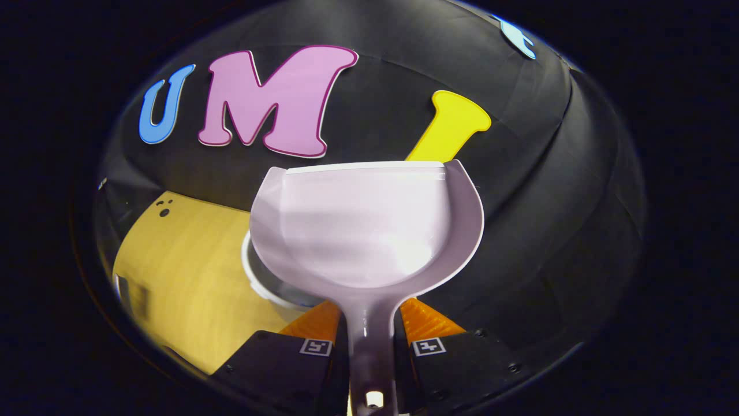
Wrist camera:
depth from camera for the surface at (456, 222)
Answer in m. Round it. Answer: 0.15 m
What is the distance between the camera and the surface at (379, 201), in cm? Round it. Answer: 17 cm
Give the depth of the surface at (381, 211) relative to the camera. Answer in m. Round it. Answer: 0.17 m
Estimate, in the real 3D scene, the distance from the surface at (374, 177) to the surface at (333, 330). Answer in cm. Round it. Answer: 15 cm
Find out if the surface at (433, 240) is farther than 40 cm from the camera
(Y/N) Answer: N
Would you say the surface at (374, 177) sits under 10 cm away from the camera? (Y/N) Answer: N
